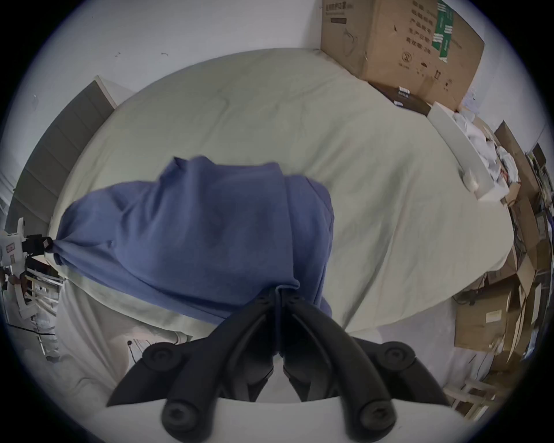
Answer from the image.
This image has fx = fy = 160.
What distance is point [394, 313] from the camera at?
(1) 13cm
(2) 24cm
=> 1
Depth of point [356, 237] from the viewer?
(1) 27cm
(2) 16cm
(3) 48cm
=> 2
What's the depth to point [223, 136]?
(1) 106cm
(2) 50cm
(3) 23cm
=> 3
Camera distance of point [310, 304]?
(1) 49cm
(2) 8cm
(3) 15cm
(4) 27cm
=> 2
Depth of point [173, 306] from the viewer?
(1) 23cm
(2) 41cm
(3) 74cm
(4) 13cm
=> 4
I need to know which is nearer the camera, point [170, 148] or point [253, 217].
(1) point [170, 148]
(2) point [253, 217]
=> 2
